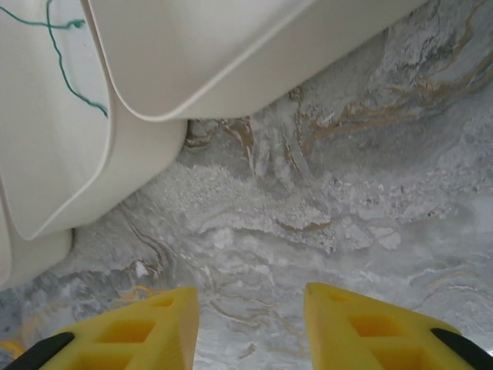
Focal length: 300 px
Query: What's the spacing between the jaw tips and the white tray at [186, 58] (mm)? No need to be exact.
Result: 195
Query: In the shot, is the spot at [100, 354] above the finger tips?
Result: no
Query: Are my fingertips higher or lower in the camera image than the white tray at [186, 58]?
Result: lower
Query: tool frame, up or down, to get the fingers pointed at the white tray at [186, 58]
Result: up
